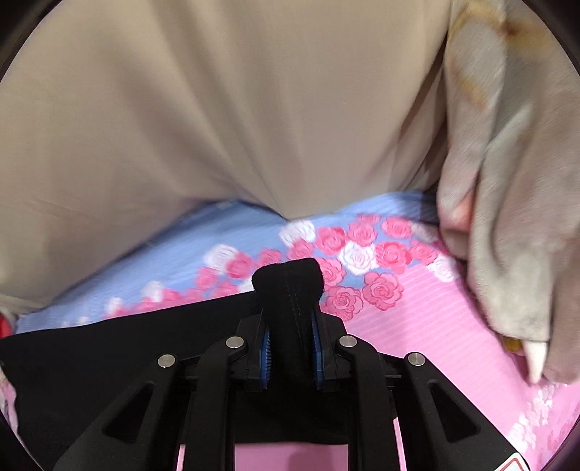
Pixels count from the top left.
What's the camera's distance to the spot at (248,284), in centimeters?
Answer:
21.3 centimeters
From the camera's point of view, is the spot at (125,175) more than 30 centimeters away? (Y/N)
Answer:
N
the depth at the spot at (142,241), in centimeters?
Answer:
27.4 centimeters
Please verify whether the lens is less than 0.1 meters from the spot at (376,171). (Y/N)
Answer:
N
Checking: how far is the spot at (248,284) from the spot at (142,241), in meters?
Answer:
0.190 meters
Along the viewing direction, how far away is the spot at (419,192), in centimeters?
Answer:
24.1 centimeters
